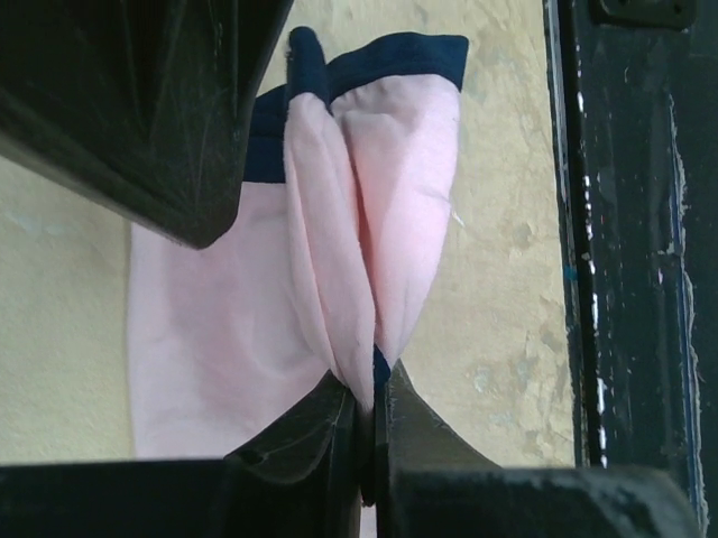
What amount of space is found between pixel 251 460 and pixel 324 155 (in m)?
0.06

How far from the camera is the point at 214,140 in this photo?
8.6 cm

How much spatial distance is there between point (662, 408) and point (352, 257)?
0.798 ft

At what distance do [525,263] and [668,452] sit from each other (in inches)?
5.45

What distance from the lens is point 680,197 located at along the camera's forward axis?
0.26 m

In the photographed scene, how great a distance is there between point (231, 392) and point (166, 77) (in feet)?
0.49

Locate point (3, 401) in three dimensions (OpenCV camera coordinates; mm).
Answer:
(-130, 49, 187)

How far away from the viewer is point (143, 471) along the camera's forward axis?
0.03 meters

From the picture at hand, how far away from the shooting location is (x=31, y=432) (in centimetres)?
18.9

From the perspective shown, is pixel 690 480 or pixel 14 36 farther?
pixel 690 480

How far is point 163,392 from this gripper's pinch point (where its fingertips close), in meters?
0.10

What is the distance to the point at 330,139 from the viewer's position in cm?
10.5

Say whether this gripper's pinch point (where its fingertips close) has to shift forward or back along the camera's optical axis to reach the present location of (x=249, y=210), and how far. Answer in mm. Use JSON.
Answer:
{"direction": "forward", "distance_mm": 48}

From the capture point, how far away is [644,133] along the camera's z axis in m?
0.26

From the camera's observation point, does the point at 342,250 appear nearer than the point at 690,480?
Yes

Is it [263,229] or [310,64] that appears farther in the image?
[263,229]

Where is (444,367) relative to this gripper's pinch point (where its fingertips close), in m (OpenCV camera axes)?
(0.036, 0.022, 0.083)

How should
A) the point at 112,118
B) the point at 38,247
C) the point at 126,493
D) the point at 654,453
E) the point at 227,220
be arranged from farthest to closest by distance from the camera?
the point at 654,453 > the point at 38,247 > the point at 227,220 > the point at 112,118 > the point at 126,493

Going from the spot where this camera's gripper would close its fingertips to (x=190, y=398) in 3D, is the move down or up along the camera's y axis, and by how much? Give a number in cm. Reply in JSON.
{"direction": "down", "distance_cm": 2.6}

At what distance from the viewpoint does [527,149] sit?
248 mm

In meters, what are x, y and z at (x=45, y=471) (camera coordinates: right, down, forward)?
(-0.021, 0.014, 0.034)

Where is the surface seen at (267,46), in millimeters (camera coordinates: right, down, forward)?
(-15, -37, 83)

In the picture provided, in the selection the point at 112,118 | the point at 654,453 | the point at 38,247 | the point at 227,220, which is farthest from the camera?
the point at 654,453

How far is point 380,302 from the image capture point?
10.9cm

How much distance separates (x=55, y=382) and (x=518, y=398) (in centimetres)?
20.4

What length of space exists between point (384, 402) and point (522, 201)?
182mm

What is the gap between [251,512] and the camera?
0.128 feet
